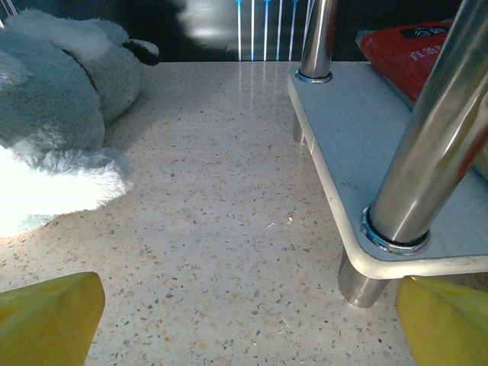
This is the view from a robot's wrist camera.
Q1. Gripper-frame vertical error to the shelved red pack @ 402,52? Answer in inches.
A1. up: 2.3

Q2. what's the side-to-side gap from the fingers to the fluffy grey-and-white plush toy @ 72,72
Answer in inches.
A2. left: 5.3

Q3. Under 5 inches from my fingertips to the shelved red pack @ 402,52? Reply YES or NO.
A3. NO

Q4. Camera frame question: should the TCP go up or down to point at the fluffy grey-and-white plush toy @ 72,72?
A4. up

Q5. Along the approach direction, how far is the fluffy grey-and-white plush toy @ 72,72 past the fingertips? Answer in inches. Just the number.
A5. 6.6

